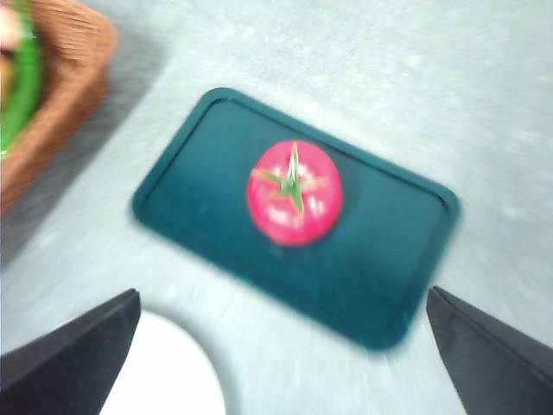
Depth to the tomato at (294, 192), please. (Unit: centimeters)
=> 28 centimeters
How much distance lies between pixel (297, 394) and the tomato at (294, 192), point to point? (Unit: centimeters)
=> 16 centimeters
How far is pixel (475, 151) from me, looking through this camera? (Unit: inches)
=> 14 inches
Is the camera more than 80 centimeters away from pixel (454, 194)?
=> no
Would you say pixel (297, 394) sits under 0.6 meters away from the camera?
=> yes
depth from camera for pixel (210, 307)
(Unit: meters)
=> 0.33 meters
